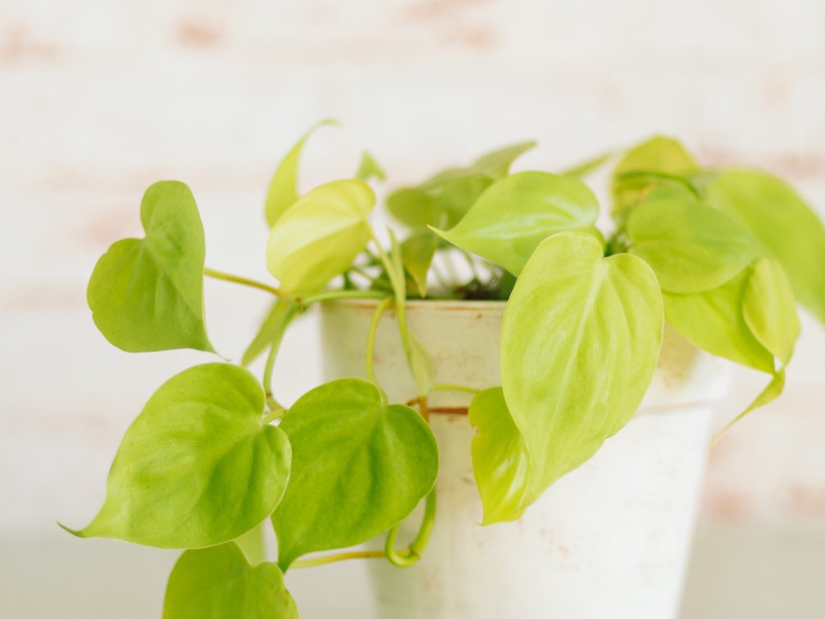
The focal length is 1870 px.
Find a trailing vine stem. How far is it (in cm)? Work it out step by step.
Pixel: (274, 356)
Edges: (272, 412), (289, 306)
Span in pixels = √((289 − 272)² + (412 − 306)²) = 107 px
Actual span ≈ 4.0 cm
Depth = focal length × actual span / span in pixels = 1870 × 4.0 / 107 = 69.9 cm
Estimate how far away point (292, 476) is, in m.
0.647
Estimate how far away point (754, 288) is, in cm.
68.6
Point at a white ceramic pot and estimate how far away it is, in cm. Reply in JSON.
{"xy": [564, 536], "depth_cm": 72.3}
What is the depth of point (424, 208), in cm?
77.5
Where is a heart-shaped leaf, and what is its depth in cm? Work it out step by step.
Pixel: (578, 350)
Edges: (536, 495), (598, 242)
Span in pixels = √((598 − 536)² + (495 − 242)²) = 260 px
Actual span ≈ 8.8 cm
Depth = focal length × actual span / span in pixels = 1870 × 8.8 / 260 = 63.3 cm
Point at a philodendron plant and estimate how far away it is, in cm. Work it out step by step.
Pixel: (387, 441)
Edges: (75, 534), (780, 184)
Span in pixels = √((780 − 75)² + (534 − 184)²) = 787 px
Actual span ≈ 27.6 cm
Depth = focal length × actual span / span in pixels = 1870 × 27.6 / 787 = 65.6 cm
